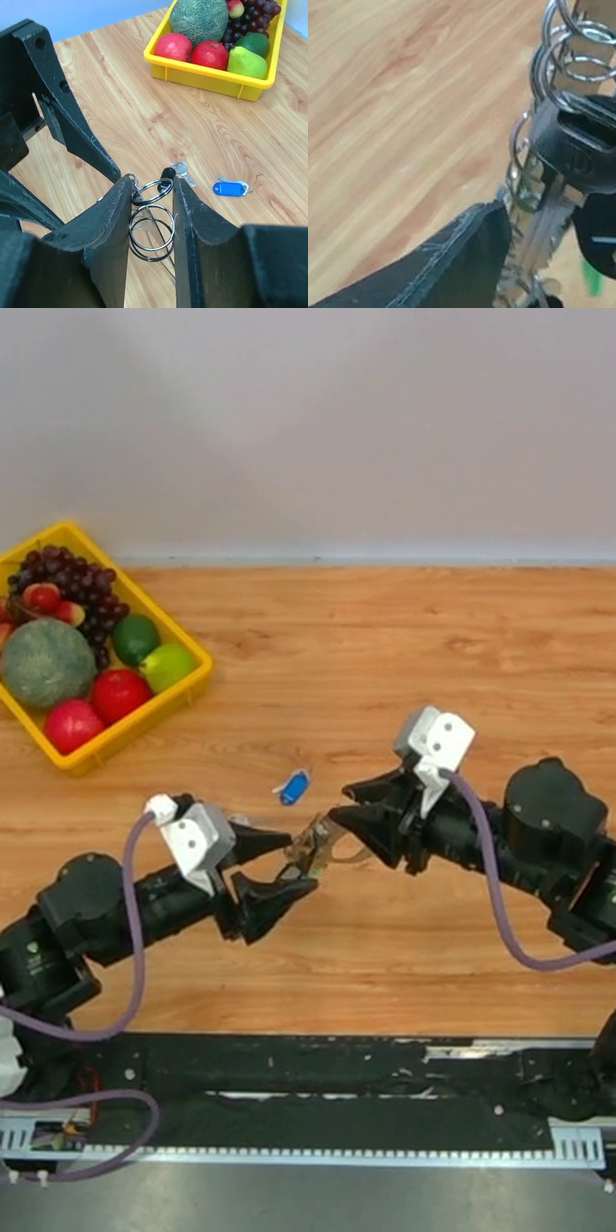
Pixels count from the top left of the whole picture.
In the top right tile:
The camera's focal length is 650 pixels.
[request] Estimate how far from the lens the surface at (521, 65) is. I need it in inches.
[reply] 18.9 in
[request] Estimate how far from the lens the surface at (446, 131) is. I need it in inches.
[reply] 17.6 in
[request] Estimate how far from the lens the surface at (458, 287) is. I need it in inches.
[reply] 4.5 in
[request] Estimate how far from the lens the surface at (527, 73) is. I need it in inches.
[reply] 18.7 in
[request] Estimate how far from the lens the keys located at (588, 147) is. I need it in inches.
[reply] 5.1 in
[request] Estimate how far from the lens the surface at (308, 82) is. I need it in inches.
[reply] 19.1 in
